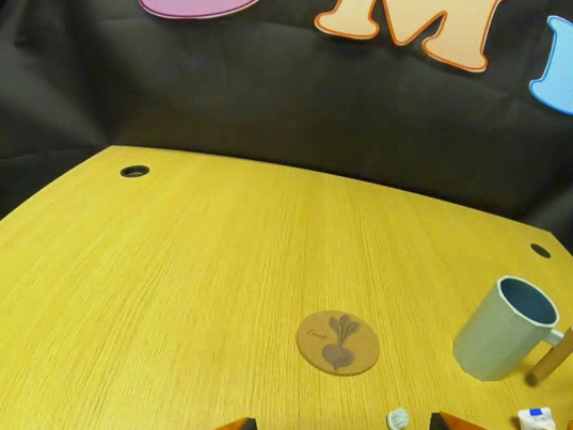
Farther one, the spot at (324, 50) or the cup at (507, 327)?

The spot at (324, 50).

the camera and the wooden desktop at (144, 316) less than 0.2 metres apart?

No.

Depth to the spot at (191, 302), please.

32.4 centimetres.

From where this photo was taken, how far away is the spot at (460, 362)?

28.1 centimetres.

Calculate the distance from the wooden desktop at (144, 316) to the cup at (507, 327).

33.9 centimetres.

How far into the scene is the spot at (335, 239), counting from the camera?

48.4 centimetres.

